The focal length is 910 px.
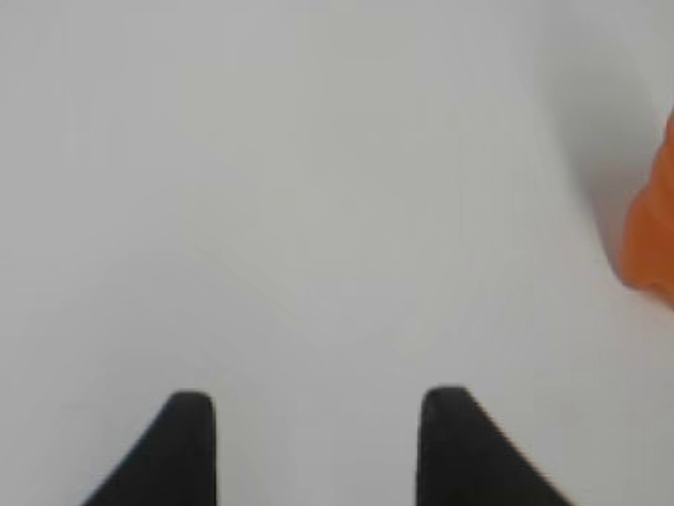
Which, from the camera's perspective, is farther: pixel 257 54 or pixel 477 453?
pixel 257 54

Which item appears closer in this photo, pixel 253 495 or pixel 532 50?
pixel 253 495

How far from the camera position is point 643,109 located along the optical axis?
51.7cm

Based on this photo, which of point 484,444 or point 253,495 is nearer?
point 484,444

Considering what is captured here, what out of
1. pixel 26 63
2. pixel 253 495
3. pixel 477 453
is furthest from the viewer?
pixel 26 63

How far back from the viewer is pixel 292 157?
49.3 cm

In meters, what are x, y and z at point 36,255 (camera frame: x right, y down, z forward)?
(-0.150, 0.001, 0.449)

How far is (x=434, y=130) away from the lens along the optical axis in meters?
0.506

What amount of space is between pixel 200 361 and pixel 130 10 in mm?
274

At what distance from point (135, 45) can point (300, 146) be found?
0.139 metres

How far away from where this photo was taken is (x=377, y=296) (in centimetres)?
43.4

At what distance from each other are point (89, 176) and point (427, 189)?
0.181m

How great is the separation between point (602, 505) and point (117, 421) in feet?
0.659

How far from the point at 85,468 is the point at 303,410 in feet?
0.306

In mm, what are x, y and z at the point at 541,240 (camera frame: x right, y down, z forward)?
(101, -6, 457)

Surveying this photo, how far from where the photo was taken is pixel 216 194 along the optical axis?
18.70 inches

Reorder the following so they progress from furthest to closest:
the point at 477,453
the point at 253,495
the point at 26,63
the point at 26,63
the point at 253,495
the point at 477,453

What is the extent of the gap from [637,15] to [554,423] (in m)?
0.298

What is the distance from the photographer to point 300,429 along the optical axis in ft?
1.282

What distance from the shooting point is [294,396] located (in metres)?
0.401

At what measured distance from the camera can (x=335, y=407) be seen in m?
0.397

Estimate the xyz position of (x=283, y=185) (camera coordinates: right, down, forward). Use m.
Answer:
(-0.028, -0.036, 0.479)

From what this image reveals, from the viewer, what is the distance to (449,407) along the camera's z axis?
11.3 cm
